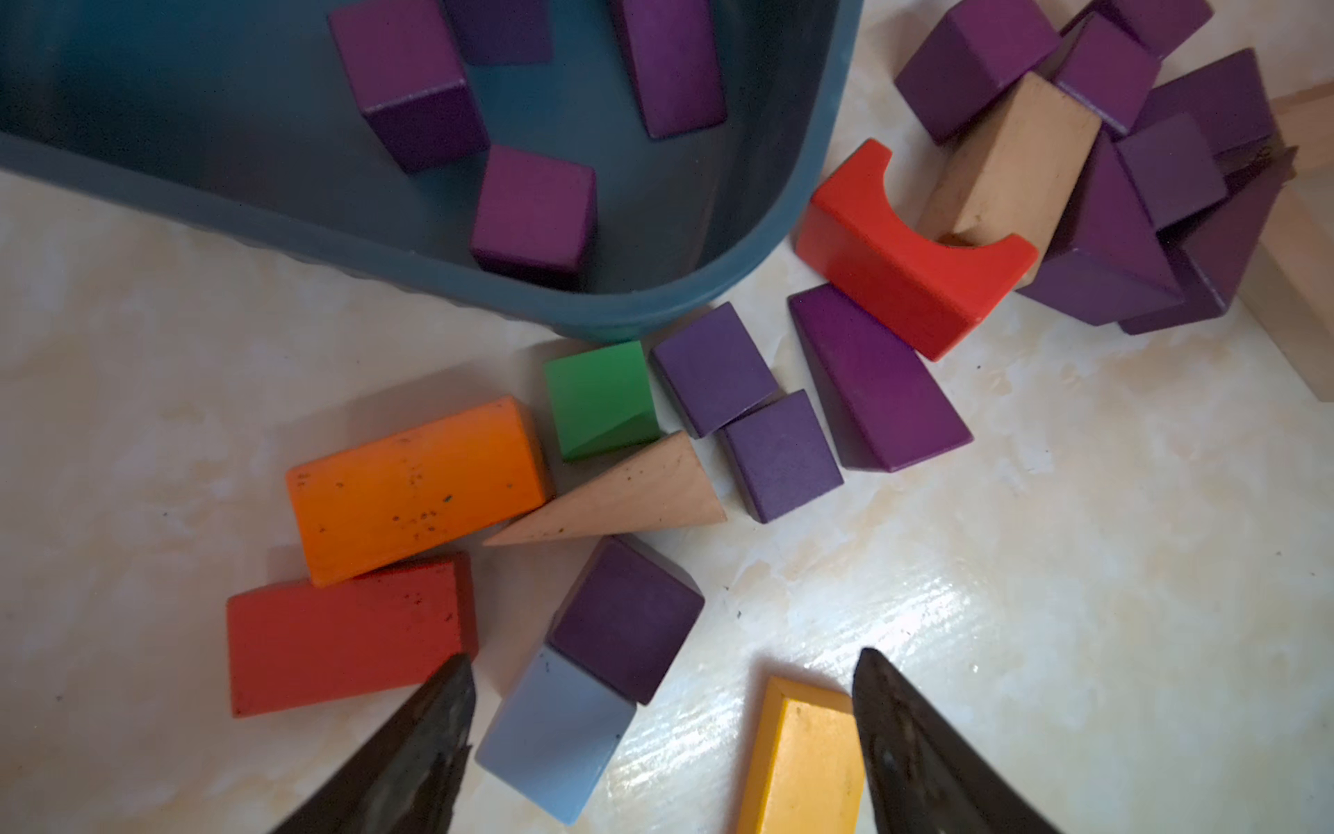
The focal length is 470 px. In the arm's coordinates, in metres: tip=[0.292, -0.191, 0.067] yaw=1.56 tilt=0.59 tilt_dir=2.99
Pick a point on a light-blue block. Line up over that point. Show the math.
Light-blue block: pixel (553, 730)
Where the gripper would land: (650, 629)
Offset right in the image ~ -0.024 m
Offset up in the image ~ -0.022 m
Image right, in the arm's axes = (cos(yaw), sin(yaw)) = (cos(1.56), sin(1.56)) = (0.011, 1.000)
Image up, in the arm's axes = (-sin(yaw), cos(yaw)) = (-1.000, 0.011)
Move = offset right * image right + offset up * image up = -0.024 * (0.011, 1.000) + (-0.022) * (-1.000, 0.011) = (0.022, -0.024) m
New position = tip + move = (0.292, -0.191) + (0.022, -0.024) = (0.314, -0.215) m
Length of the move = sqrt(0.022**2 + (-0.024)**2) = 0.033 m
Already lined up (within 0.02 m)? 0.033 >= 0.02, so no
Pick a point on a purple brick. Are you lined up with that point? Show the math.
Purple brick: pixel (624, 618)
Where the gripper would land: (650, 629)
Offset right in the image ~ -0.006 m
Offset up in the image ~ 0.002 m
Image right, in the arm's axes = (cos(yaw), sin(yaw)) = (cos(1.56), sin(1.56)) = (0.011, 1.000)
Image up, in the arm's axes = (-sin(yaw), cos(yaw)) = (-1.000, 0.011)
Move = offset right * image right + offset up * image up = -0.006 * (0.011, 1.000) + 0.002 * (-1.000, 0.011) = (-0.002, -0.006) m
New position = tip + move = (0.292, -0.191) + (-0.002, -0.006) = (0.290, -0.197) m
Length of the move = sqrt((-0.002)**2 + (-0.006)**2) = 0.006 m
Lined up (within 0.02 m)? 0.006 < 0.02, so yes
